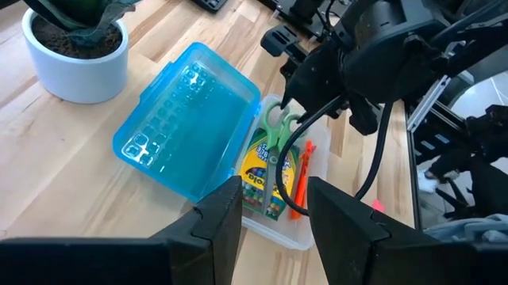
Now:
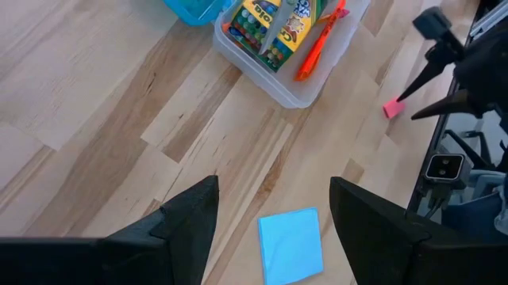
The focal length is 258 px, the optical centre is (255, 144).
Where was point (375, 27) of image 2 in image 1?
[338, 149]
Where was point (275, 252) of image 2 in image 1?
out of view
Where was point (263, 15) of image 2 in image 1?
[256, 180]
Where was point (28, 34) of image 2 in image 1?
hidden
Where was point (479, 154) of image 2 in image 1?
[455, 198]
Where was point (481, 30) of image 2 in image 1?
[414, 125]
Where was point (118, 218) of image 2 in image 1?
out of view
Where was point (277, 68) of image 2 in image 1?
[277, 216]
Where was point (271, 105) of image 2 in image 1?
[278, 248]
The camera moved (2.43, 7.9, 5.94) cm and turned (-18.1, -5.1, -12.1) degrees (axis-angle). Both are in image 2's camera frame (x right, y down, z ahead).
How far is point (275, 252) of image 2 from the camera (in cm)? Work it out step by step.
In image 1: out of view, so can't triangulate
Estimated depth: about 28.4 cm
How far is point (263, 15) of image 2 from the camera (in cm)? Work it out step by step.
In image 1: (256, 180)
Lens distortion: small
Corrected for the turn = (256, 180) rotated by (18.1, 5.1, 12.1) degrees = (280, 100)
Disparity in y = 100 - 15 = 85 px
Pixels from centre = 100 - 144 = -44 px
Depth = (focal length * move down - pixels from centre * move ahead) / disparity = (258 * 7.9 - (-44) * 5.94) / 85 = (2038.2 - (-261.36)) / 85 = 2299.56 / 85 = 27.1 cm
